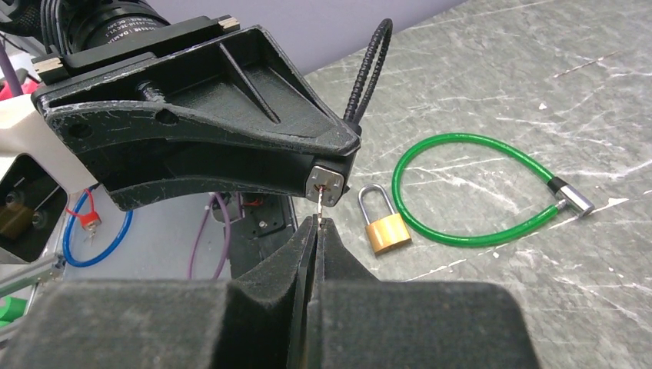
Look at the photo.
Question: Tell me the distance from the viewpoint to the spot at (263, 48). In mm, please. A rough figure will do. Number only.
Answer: 168

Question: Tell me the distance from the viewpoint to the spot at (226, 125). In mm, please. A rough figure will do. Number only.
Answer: 141

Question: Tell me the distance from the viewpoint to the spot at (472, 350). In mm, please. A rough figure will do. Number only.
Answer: 29

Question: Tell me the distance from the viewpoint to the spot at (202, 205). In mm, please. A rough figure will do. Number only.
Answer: 646

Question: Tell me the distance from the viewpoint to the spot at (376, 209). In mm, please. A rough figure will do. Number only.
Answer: 525

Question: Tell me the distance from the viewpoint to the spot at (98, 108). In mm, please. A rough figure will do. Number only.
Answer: 128

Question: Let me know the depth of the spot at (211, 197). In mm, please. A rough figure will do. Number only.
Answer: 642

